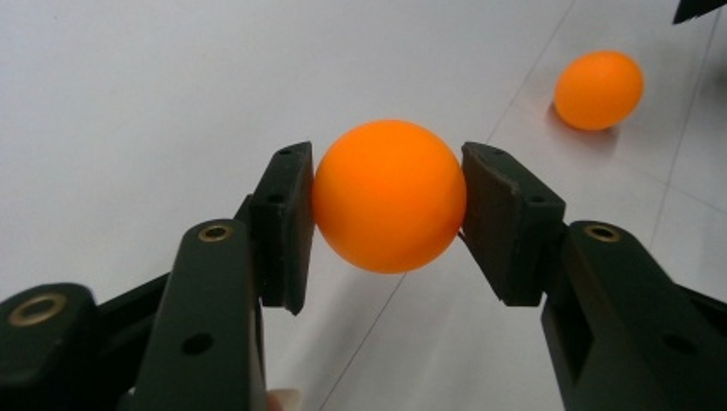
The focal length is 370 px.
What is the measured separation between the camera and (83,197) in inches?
6.42

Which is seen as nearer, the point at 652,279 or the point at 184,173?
the point at 652,279

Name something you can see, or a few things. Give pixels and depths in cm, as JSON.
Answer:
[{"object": "ball", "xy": [390, 196], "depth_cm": 8.9}]

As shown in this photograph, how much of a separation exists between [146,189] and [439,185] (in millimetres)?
140

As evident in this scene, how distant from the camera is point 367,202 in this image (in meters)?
0.090

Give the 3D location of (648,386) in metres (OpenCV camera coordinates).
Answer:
(0.036, 0.023, 0.047)

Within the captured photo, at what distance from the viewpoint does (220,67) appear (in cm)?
20.7

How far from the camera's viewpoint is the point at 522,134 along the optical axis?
206 millimetres

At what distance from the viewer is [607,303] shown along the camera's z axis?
5.8 cm

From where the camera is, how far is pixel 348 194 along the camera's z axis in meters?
0.092

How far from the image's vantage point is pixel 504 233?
0.278 feet

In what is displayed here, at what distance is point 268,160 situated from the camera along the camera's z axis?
0.596ft

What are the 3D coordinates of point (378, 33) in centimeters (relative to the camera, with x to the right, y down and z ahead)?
(0.9, -10.9, 23.4)

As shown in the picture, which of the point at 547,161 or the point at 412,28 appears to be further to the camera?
the point at 412,28

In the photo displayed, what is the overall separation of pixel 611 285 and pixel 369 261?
5.2 cm

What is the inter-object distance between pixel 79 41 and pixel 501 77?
244 mm

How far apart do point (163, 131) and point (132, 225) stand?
52 millimetres

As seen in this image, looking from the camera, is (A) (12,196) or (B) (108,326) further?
(A) (12,196)
